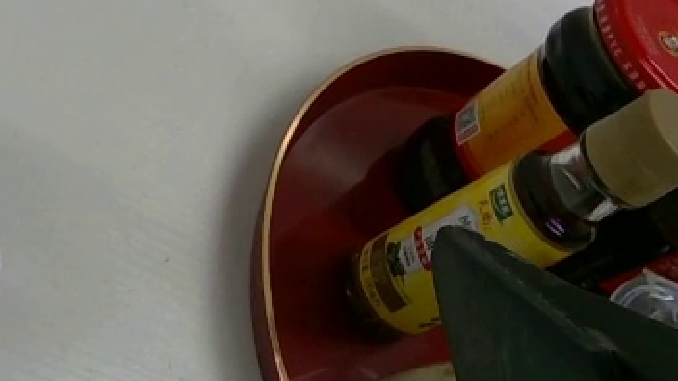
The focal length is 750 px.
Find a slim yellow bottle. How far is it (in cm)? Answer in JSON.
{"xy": [538, 206], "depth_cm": 24.3}
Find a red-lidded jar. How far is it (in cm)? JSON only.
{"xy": [636, 43], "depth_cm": 27.0}
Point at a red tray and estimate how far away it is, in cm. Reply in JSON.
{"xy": [328, 189], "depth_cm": 35.0}
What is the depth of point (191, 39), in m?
0.359
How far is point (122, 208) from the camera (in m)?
0.298
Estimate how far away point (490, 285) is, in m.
0.118
